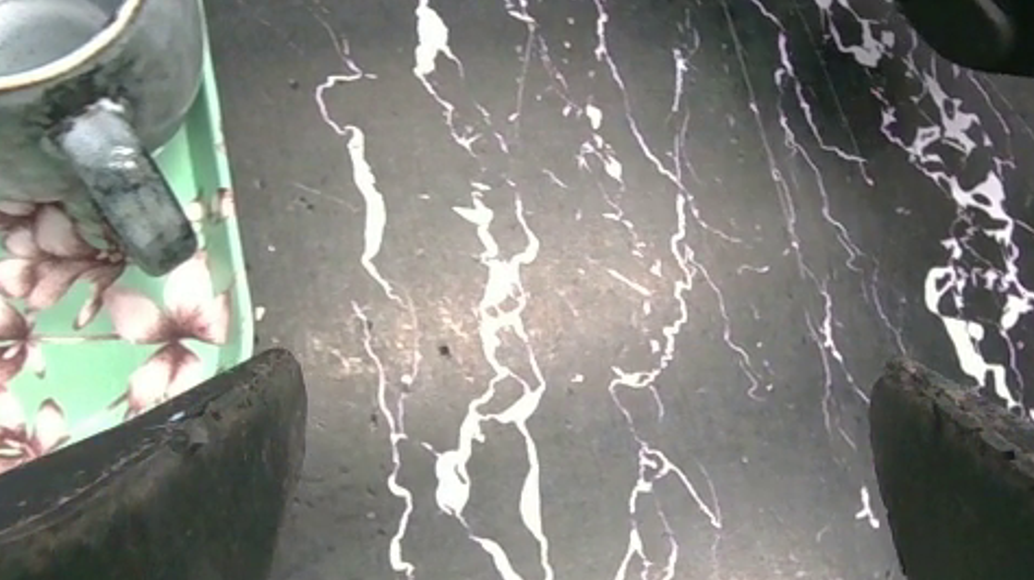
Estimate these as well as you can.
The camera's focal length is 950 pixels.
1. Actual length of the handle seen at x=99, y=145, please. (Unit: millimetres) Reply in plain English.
About 44 millimeters.
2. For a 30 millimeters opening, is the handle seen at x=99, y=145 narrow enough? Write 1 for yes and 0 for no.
1
